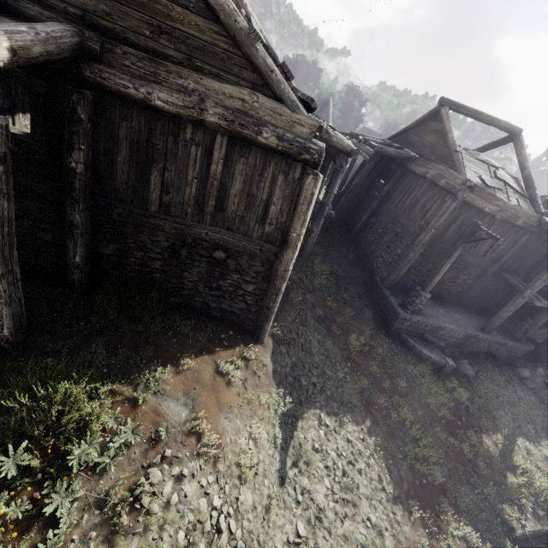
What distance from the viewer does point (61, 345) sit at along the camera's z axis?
18.2 feet

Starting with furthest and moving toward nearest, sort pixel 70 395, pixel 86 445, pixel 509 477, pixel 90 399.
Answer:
pixel 509 477, pixel 90 399, pixel 70 395, pixel 86 445

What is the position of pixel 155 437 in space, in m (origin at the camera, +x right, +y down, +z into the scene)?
(-2.06, 2.85, 4.77)

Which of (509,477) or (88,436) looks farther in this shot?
(509,477)

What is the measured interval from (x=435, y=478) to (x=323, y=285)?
311 inches

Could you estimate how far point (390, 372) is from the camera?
37.6 feet

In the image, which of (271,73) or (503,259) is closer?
(271,73)

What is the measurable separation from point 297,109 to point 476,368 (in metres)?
15.3

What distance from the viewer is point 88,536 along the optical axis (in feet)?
11.9

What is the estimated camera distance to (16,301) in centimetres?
486

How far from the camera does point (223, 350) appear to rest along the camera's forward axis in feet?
23.6

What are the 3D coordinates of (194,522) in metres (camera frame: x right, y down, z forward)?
(-1.29, 4.04, 4.45)

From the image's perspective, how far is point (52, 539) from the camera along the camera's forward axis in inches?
136

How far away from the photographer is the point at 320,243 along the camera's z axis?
1603 centimetres

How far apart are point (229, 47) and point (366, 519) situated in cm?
1131

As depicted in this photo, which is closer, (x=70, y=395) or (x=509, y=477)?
(x=70, y=395)

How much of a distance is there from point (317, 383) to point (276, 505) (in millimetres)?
3970

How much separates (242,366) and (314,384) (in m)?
3.58

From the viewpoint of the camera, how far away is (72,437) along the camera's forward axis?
438 centimetres

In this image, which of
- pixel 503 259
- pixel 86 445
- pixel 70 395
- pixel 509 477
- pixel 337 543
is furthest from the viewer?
pixel 503 259

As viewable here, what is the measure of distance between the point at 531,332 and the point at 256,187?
1719cm

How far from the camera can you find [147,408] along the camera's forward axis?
205 inches

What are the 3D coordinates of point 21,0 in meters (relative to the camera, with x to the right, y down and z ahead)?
(-4.14, -4.49, 4.50)
